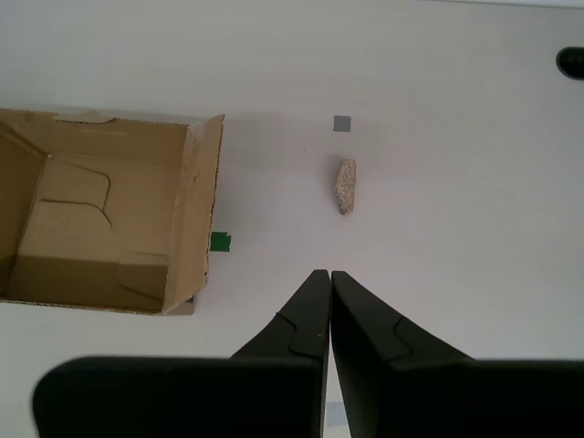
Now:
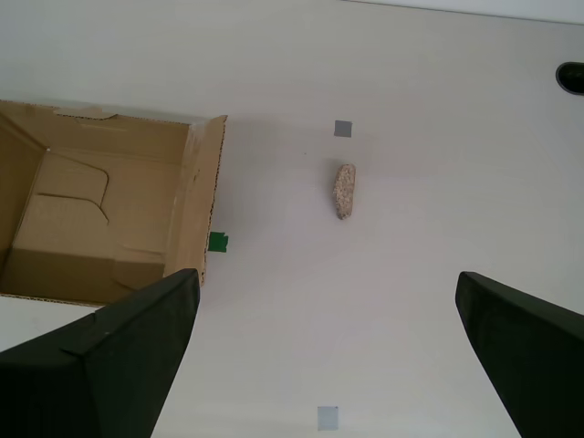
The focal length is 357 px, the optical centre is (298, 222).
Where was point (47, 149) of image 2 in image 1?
[48, 155]
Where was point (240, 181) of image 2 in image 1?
[241, 180]
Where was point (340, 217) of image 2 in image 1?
[342, 213]
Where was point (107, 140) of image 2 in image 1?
[106, 144]
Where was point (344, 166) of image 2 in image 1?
[344, 161]
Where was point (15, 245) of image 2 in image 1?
[21, 252]
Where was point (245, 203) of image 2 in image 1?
[247, 202]
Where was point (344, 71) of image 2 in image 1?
[341, 66]
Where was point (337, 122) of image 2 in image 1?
[335, 118]
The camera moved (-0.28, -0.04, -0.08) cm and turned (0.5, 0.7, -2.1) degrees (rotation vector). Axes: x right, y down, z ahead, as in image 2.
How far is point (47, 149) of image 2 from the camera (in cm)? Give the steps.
Match in image 1: (48, 155)
Lens distortion: small
Corrected for the turn = (48, 155) rotated by (-0.5, -0.7, 2.1) degrees = (44, 148)
Parallax in x = 44 - 47 = -3 px, too small to triangulate
Estimated depth ≈ 47.5 cm
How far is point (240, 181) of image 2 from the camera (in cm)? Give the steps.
Match in image 1: (241, 180)
Lens distortion: small
Corrected for the turn = (241, 180) rotated by (-0.5, -0.7, 2.1) degrees = (238, 181)
Parallax in x = 238 - 240 = -2 px, too small to triangulate
Estimated depth ≈ 48.5 cm
